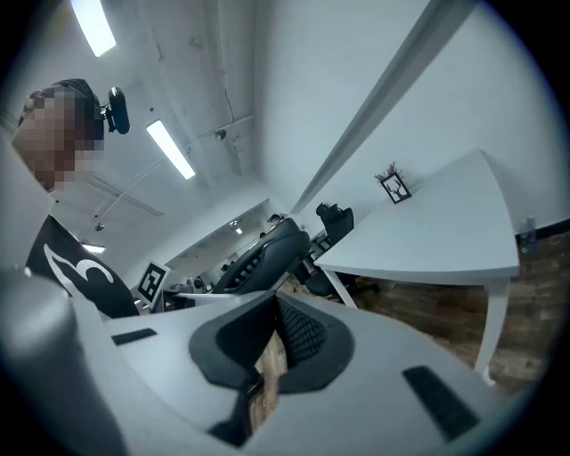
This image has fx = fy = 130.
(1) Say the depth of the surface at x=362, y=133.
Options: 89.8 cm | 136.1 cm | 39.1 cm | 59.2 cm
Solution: 89.8 cm
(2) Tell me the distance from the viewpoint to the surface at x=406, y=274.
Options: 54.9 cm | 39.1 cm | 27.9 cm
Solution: 27.9 cm
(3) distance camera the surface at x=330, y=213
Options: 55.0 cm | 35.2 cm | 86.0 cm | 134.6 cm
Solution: 134.6 cm
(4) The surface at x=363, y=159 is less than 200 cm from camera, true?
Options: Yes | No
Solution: Yes
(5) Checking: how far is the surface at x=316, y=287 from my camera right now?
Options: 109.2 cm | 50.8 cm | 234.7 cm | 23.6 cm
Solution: 109.2 cm
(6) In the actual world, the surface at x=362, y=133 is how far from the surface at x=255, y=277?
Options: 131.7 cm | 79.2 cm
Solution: 131.7 cm
